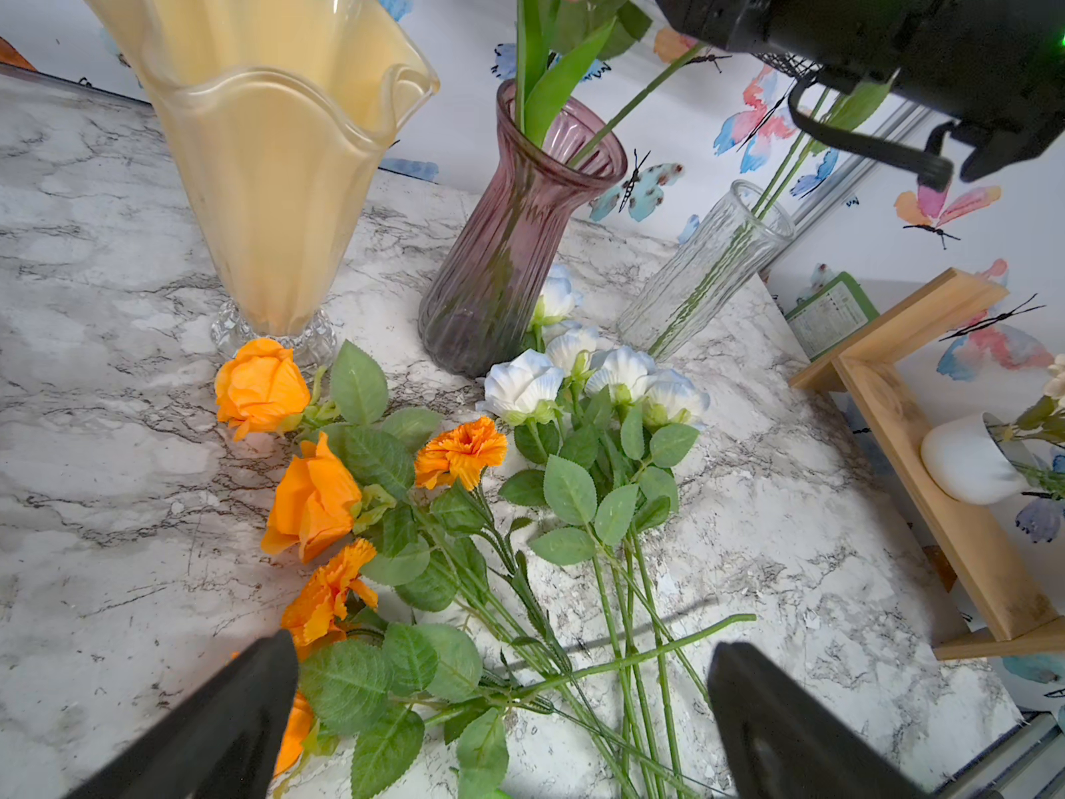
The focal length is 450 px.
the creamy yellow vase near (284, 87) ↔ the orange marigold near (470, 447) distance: 8.0 inches
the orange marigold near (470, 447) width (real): 1.6 inches
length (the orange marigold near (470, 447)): 2.4 inches
